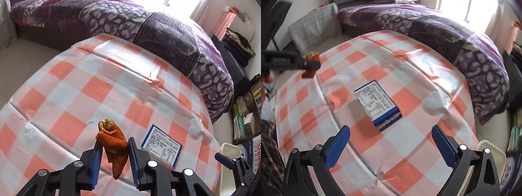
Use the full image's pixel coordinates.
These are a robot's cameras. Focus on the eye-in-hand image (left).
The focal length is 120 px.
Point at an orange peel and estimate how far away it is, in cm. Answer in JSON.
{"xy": [113, 145], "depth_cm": 10.0}
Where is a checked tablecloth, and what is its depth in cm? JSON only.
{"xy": [71, 103], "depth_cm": 24.3}
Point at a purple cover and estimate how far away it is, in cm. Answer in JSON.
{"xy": [157, 26], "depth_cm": 36.7}
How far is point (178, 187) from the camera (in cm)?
6.0
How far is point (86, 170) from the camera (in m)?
0.073
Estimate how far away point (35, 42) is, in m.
0.683
